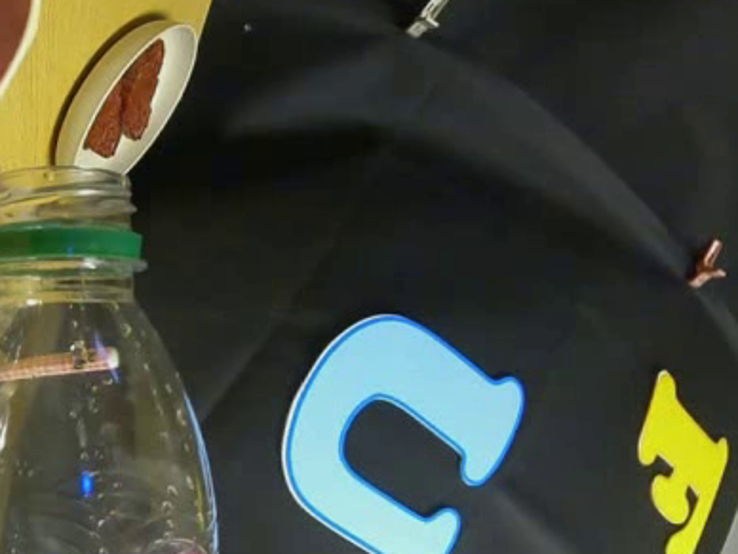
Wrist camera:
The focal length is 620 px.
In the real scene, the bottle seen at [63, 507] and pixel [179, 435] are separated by 1 in, point to point.
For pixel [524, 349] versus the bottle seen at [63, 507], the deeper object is pixel [524, 349].
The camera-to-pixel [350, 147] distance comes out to 35 in.
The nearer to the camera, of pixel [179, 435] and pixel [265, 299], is pixel [179, 435].
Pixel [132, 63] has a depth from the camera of 18 in.
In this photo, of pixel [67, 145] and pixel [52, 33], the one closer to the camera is pixel [52, 33].
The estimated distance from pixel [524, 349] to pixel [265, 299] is 15 in.
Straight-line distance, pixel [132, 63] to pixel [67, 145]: 4 in.
